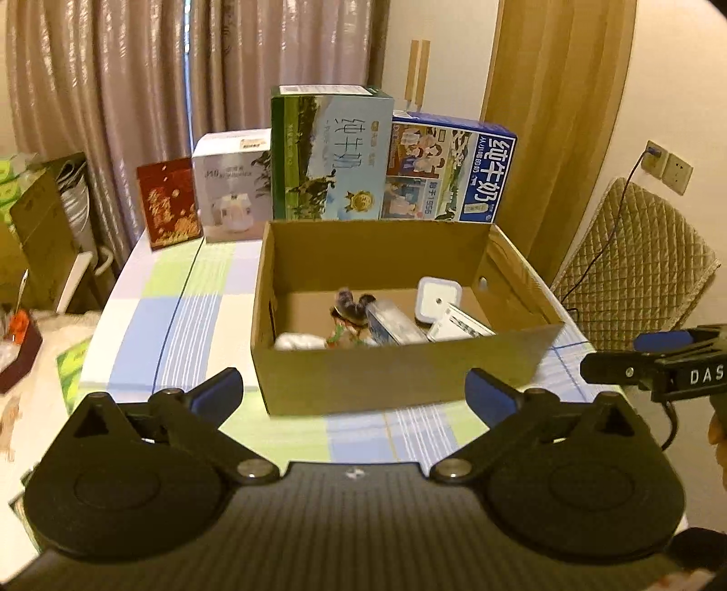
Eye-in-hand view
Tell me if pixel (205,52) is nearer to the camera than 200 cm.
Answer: yes
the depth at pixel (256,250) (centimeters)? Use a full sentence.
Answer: Pixel (256,250) is at a depth of 60.6 cm.
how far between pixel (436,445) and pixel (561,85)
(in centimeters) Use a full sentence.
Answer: Pixel (561,85) lies at a distance from pixel (436,445) of about 86.9 cm.
